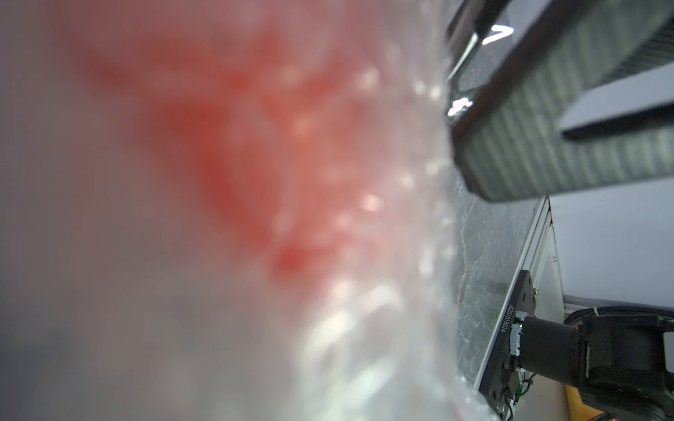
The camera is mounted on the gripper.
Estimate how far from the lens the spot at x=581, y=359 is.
25.4 centimetres
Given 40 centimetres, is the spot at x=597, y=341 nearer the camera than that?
Yes
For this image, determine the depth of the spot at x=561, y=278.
55.9 centimetres
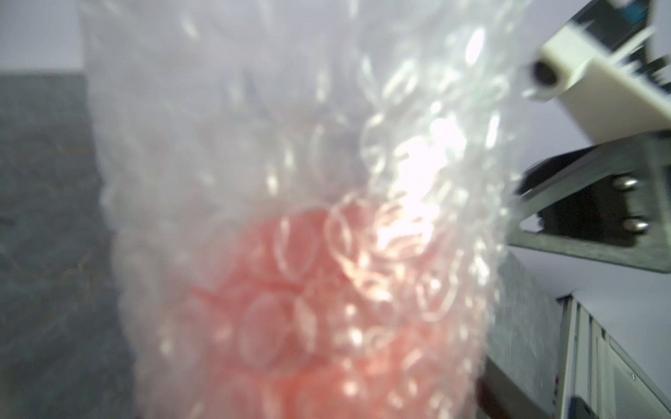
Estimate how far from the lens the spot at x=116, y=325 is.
19.6 centimetres
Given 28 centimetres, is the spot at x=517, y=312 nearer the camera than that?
No
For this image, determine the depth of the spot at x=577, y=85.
13.4 centimetres
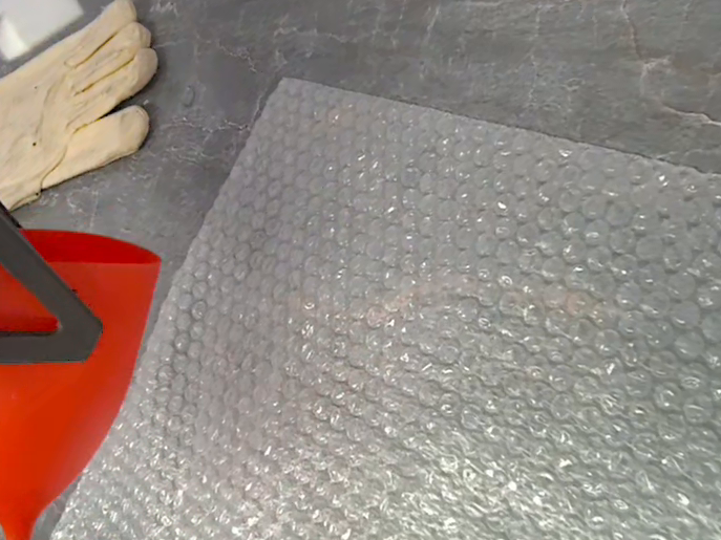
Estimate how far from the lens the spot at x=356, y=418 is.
31.9 centimetres
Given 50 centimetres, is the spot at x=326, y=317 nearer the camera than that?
Yes
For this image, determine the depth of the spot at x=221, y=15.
46.7 centimetres
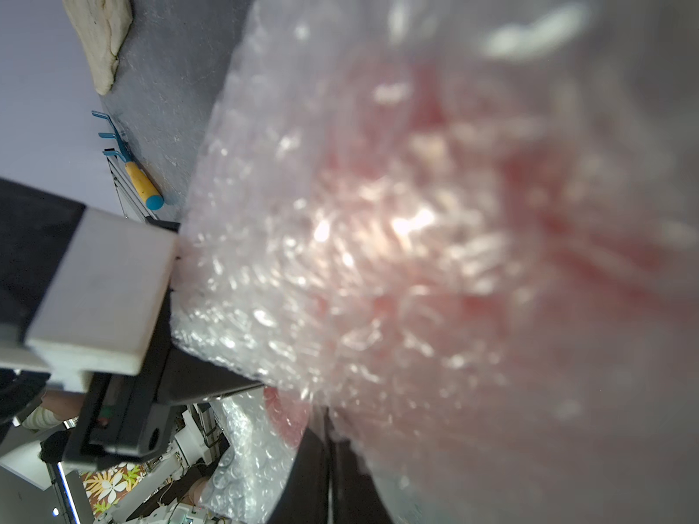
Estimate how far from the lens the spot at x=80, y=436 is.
10.4 centimetres
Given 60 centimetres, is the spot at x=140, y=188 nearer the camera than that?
Yes
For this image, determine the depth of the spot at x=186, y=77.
24.0 centimetres
